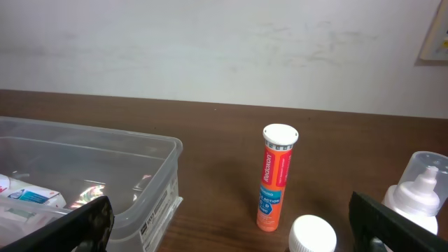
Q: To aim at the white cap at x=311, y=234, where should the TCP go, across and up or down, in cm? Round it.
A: 6 right and 6 down
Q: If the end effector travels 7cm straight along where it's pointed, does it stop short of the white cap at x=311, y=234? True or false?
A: false
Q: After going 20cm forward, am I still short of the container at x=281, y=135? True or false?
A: false
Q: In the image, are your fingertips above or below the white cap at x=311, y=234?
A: above
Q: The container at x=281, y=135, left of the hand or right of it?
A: right
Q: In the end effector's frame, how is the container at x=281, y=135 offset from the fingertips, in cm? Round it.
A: 6 right, 3 down and 12 forward
